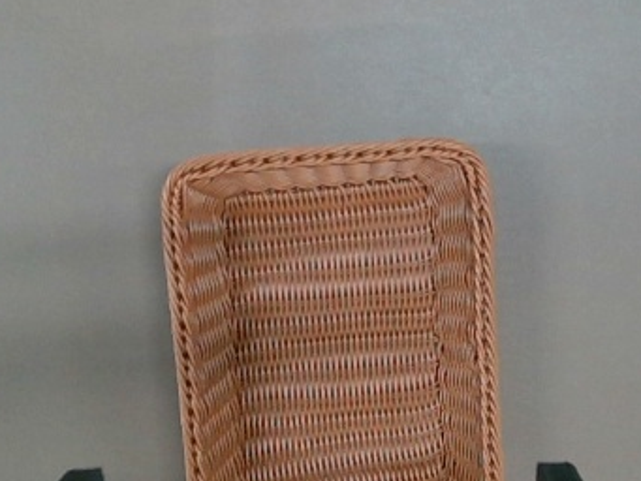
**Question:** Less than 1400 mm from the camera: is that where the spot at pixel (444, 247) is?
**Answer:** yes

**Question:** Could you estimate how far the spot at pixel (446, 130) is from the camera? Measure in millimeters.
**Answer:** 593

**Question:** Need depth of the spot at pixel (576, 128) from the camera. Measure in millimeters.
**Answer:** 589

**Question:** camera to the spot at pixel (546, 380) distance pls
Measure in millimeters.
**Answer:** 618

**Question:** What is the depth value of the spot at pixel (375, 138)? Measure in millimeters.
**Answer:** 596

